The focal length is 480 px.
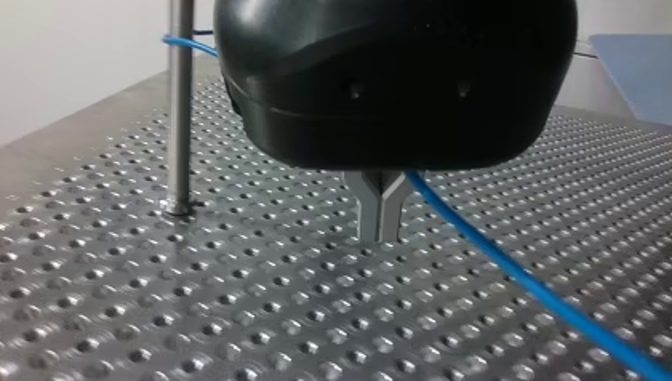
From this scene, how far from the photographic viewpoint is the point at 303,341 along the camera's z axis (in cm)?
19.8

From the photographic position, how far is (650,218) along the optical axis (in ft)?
1.222

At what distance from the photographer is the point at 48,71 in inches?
48.36

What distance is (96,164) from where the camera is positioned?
314 mm

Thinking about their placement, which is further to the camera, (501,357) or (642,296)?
(642,296)

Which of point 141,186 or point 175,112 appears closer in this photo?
point 175,112

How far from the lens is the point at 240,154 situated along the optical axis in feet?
1.191

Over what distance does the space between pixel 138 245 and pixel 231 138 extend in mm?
163

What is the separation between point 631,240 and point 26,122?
1.415 m

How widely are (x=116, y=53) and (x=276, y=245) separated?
1.115 m

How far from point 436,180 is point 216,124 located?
0.189m

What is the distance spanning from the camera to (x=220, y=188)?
12.21 inches

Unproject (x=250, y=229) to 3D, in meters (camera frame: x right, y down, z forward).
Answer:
(-0.048, 0.022, 0.271)

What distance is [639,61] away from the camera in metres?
0.989

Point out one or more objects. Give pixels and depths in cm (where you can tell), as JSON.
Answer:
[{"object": "thin upright post", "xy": [180, 119], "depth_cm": 25.2}, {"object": "blue cable", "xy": [516, 276]}]

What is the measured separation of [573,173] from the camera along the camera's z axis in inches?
17.38

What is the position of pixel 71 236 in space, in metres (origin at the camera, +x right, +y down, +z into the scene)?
(-0.130, 0.022, 0.240)

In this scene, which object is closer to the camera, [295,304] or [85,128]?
[295,304]
